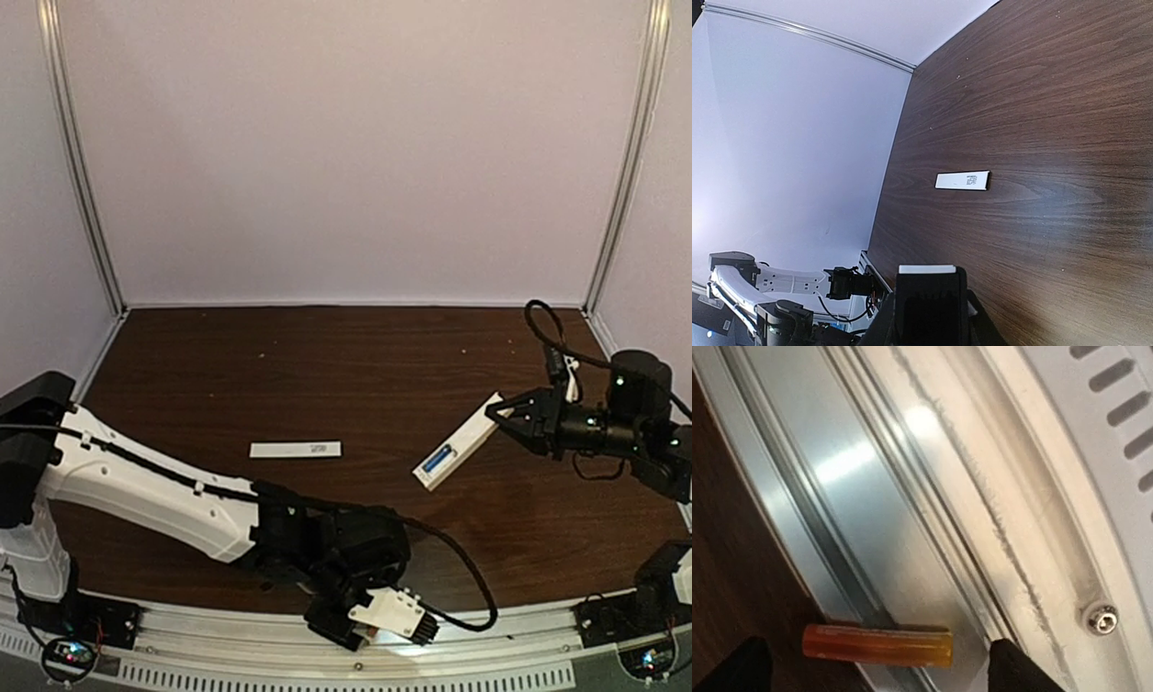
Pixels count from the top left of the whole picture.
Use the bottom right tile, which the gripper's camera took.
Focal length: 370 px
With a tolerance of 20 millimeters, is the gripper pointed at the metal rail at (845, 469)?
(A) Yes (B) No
B
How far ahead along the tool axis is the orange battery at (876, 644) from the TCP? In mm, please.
6 millimeters
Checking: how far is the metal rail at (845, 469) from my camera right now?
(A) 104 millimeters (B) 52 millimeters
A
